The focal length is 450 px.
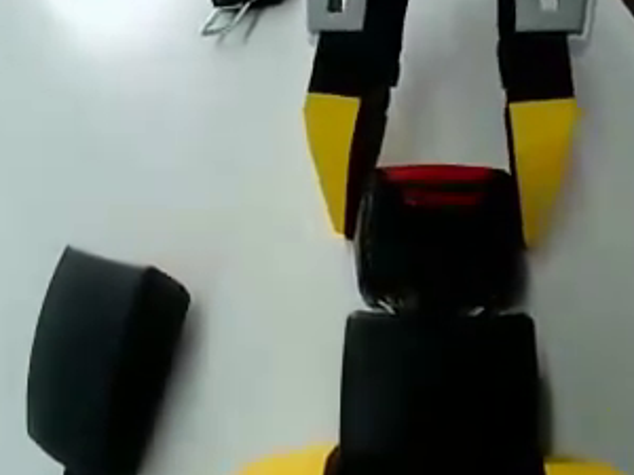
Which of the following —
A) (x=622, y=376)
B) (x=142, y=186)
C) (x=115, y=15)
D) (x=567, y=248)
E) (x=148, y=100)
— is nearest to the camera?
(x=622, y=376)

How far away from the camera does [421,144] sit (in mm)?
172

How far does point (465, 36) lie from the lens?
202 millimetres

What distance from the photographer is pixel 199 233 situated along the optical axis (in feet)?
0.57

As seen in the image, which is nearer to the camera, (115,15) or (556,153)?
(556,153)

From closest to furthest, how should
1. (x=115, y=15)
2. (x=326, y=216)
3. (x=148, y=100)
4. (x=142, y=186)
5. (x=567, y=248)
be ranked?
(x=567, y=248)
(x=326, y=216)
(x=142, y=186)
(x=148, y=100)
(x=115, y=15)

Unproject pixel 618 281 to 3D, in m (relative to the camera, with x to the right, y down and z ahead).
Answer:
(0.101, 0.016, 0.127)

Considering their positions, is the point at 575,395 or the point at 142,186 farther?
the point at 142,186

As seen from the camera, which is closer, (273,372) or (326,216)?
(273,372)

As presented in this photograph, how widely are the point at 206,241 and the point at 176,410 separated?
64mm

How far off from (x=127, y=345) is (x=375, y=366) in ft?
0.26

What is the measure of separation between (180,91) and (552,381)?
218 mm

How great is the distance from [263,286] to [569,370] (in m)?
0.11

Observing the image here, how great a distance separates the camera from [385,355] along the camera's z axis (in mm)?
102

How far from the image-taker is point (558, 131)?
11.7 centimetres

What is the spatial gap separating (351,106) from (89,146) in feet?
0.53

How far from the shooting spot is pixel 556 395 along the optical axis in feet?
0.38

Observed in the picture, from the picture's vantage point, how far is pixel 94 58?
0.903ft

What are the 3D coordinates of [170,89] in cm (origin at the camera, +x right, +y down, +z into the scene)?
(-8.4, -7.9, 22.8)

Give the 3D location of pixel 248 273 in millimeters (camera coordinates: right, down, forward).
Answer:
(-25, 13, 161)

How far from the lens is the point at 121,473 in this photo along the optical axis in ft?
0.41

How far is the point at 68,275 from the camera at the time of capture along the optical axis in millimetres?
143

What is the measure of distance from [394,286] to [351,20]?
3.53 inches
